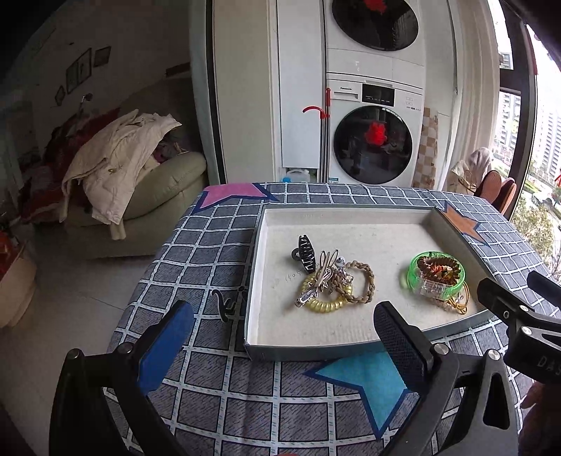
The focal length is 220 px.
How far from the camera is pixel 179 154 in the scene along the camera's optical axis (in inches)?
36.91

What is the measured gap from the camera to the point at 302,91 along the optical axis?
1.003m

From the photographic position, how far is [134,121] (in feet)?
2.743

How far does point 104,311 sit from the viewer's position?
2.554ft

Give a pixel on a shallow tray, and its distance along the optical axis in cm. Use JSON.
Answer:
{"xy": [252, 281], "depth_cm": 20.3}

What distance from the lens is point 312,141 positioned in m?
1.189

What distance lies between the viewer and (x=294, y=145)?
4.011ft

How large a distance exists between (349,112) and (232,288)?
46.05 inches

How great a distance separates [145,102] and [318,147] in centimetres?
123.3

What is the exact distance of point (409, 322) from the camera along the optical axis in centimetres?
18.1

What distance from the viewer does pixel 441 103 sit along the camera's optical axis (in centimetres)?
95.1

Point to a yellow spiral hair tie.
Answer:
(328, 303)

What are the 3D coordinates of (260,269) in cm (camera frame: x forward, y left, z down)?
(24.1, 2.5, 3.3)

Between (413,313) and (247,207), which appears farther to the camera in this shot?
(247,207)

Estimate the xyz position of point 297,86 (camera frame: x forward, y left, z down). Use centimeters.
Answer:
(98.9, -8.2, -86.1)

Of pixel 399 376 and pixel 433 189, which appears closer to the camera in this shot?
pixel 399 376

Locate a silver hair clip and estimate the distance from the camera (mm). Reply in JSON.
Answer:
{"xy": [317, 281], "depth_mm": 206}

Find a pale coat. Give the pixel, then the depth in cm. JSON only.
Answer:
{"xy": [116, 168], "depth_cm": 69.9}

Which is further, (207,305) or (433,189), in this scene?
(433,189)

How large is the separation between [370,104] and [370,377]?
1.263 meters

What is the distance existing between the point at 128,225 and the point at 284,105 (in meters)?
1.038

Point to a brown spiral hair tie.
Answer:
[438, 267]

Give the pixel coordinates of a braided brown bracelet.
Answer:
[365, 284]
